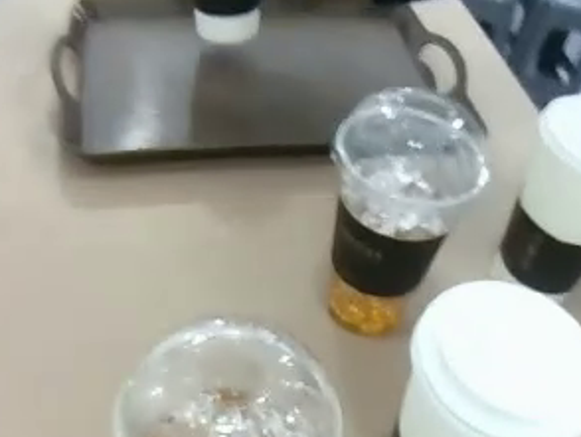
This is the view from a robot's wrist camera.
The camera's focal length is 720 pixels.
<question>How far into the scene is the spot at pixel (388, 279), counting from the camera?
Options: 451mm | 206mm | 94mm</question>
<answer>451mm</answer>
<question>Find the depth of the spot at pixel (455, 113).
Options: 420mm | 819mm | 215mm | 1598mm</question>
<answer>420mm</answer>
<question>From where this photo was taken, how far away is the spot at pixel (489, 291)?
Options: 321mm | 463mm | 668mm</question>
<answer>321mm</answer>
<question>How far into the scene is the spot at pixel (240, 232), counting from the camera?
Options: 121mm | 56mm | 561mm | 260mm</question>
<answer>561mm</answer>
